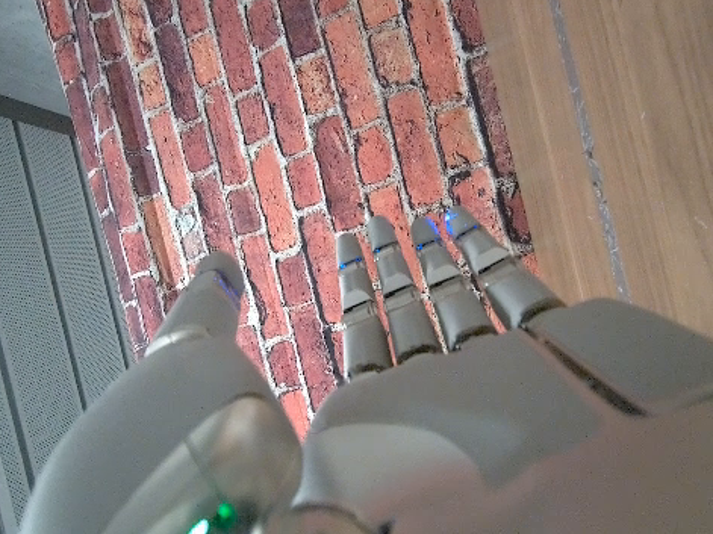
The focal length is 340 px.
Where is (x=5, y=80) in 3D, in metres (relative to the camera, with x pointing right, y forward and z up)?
(-1.182, 1.141, 0.574)

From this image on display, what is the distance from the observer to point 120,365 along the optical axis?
4.405 ft

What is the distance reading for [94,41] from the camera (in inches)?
28.29

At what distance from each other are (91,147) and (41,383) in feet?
2.767

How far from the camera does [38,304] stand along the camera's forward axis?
3.753 feet

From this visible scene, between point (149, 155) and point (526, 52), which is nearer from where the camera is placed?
point (526, 52)

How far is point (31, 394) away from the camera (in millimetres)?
1068

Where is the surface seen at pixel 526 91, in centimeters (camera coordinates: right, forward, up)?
(19.3, 39.0, 18.3)

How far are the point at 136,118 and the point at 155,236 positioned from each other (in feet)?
0.749

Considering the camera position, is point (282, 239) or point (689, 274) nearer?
point (689, 274)

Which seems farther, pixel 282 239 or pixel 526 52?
pixel 282 239

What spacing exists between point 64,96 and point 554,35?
66.24 inches

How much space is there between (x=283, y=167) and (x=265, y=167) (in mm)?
37

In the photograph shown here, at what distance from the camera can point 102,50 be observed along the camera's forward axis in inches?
28.33

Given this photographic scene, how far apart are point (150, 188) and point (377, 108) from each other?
49.2cm

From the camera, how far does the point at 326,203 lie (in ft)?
1.965

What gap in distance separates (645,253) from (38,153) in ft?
5.799

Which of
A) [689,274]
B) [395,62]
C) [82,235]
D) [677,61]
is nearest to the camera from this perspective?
[677,61]

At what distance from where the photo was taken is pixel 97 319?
4.286 ft

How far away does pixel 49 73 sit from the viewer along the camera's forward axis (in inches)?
45.90

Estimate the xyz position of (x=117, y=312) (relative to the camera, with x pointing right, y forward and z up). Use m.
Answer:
(-0.989, 1.380, -0.174)

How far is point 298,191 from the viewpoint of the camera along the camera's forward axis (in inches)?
24.11

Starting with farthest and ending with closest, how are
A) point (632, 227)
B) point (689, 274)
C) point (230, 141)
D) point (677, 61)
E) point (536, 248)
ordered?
point (230, 141)
point (536, 248)
point (632, 227)
point (689, 274)
point (677, 61)
